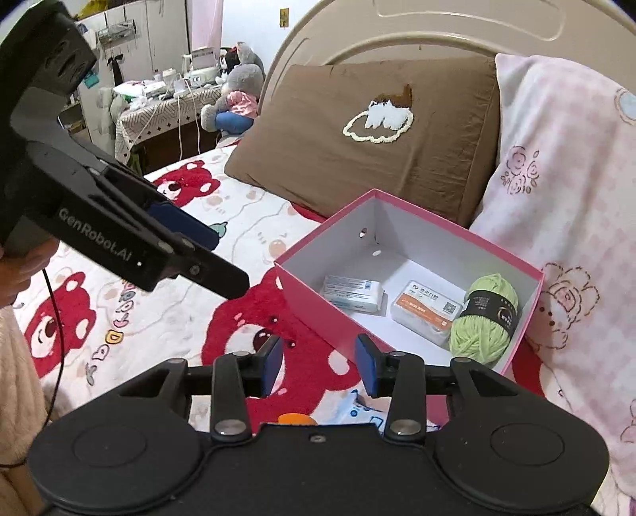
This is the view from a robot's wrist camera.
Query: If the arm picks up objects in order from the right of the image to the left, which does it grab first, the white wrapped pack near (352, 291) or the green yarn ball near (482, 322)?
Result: The green yarn ball.
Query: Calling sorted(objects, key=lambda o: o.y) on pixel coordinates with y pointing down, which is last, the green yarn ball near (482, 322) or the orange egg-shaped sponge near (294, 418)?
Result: The orange egg-shaped sponge.
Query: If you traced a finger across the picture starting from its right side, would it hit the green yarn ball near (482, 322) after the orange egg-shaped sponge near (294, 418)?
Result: No.
